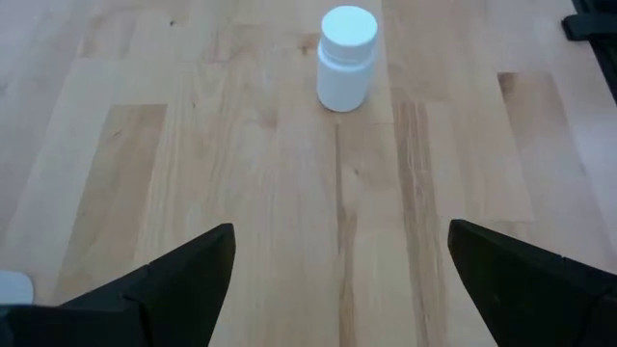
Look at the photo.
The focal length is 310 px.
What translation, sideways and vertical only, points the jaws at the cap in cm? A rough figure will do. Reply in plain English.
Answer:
The horizontal and vertical correction to target the cap is 1 centimeter to the right and 8 centimeters up.
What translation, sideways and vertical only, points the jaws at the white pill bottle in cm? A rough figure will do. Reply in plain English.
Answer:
The horizontal and vertical correction to target the white pill bottle is 1 centimeter to the right and 6 centimeters up.
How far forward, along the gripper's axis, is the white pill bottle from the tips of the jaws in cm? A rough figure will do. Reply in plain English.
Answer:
Only counting the approach direction, the white pill bottle is forward of the fingertip plane by 11 centimeters.
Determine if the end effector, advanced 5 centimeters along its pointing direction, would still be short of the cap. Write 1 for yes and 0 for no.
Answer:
1
